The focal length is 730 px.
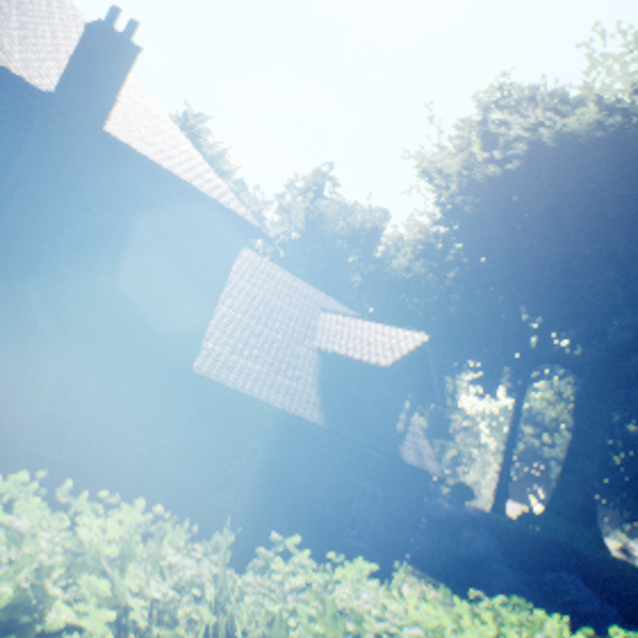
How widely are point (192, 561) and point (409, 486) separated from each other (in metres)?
17.4

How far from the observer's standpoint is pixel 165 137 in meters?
15.7

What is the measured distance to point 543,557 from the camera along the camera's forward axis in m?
33.5

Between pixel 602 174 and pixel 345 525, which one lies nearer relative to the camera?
pixel 345 525

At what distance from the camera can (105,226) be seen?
20.8 m

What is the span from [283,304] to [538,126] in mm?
28026

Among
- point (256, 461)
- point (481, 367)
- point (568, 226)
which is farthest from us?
point (481, 367)

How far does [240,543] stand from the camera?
1823 centimetres

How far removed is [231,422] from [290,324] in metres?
5.21

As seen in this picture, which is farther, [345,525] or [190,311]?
[345,525]

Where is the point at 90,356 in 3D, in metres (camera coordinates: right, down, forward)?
(-4.55, 0.68, 14.40)

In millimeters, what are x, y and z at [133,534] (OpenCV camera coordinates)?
(-1351, 1478, 5484)

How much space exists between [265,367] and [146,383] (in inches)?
158

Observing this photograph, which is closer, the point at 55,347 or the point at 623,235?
the point at 55,347

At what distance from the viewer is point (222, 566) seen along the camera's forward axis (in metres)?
4.68

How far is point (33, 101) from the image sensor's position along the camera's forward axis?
1242cm

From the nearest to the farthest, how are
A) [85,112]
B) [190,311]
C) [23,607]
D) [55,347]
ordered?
[23,607], [85,112], [55,347], [190,311]

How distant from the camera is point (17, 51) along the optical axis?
12.5 m

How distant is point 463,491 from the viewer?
46157mm

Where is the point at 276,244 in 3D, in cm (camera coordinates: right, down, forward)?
(-440, -769, 7269)

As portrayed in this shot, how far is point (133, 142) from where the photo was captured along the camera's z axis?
14066 mm

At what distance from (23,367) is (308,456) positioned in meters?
8.30

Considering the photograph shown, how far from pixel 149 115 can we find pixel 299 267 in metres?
54.2
